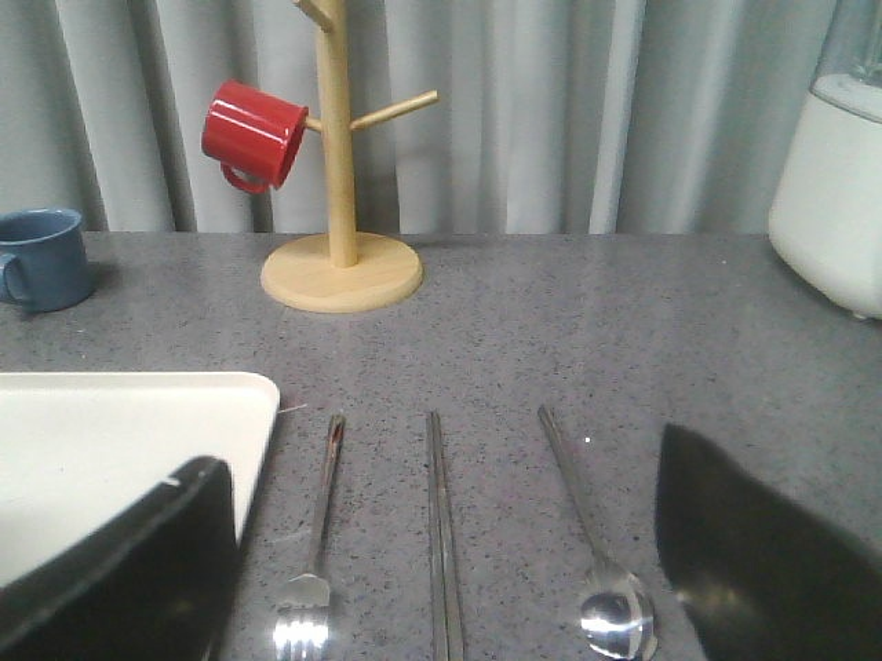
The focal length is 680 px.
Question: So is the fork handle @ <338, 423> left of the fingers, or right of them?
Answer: left

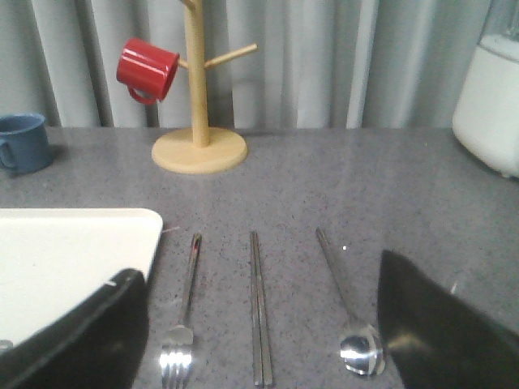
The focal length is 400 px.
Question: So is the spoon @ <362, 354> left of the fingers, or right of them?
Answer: right

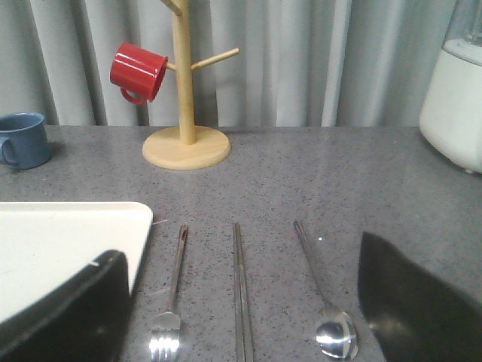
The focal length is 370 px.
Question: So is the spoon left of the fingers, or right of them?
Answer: right

